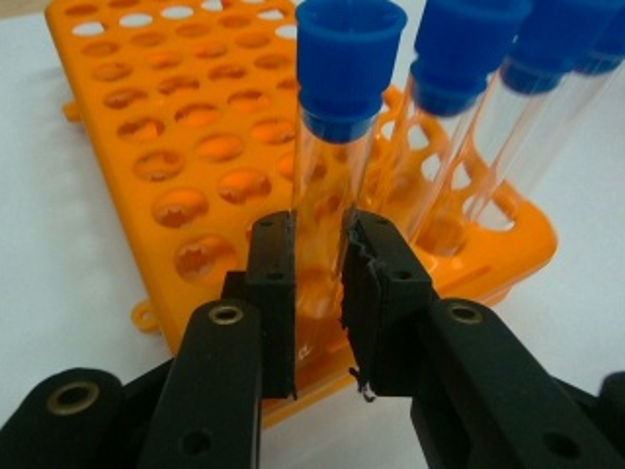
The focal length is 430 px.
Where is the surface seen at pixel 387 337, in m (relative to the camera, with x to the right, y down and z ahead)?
(0.013, 0.018, 0.077)

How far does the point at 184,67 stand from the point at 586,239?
20.1cm

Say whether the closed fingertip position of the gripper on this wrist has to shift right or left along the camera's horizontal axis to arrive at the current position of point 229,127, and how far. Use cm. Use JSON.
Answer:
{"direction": "left", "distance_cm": 3.3}

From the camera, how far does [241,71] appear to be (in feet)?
0.622

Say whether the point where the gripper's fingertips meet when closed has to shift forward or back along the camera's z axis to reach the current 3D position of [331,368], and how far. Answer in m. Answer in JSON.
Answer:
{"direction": "back", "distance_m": 0.019}

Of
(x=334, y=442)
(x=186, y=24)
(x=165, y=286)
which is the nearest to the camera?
(x=165, y=286)

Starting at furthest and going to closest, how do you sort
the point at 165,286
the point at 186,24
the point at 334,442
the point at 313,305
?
the point at 186,24, the point at 334,442, the point at 165,286, the point at 313,305

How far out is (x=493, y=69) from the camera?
7.4 centimetres

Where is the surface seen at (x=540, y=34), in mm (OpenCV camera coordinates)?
(43, -38, 83)

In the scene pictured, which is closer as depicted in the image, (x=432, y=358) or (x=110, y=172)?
(x=432, y=358)

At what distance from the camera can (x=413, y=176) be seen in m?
0.100

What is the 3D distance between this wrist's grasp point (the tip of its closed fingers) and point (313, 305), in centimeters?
2.1

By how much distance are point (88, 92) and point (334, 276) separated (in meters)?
0.142

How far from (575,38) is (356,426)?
123 mm

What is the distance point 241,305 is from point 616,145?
0.265m

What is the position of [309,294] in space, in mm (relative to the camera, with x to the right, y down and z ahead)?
(-1, 13, 94)

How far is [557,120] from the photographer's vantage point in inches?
4.40

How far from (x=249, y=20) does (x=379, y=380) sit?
20.2cm

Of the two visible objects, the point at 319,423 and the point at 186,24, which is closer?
the point at 319,423

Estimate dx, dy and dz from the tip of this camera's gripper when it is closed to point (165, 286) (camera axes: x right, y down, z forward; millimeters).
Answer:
(-42, 7, 2)

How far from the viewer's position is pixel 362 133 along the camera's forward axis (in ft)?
0.210

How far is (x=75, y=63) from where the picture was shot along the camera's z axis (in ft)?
0.595

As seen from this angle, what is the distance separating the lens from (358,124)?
6.2cm

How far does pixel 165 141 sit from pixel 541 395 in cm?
14.0

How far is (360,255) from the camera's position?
0.277 feet

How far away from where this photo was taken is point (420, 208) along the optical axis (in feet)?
0.311

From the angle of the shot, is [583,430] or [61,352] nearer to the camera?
[583,430]
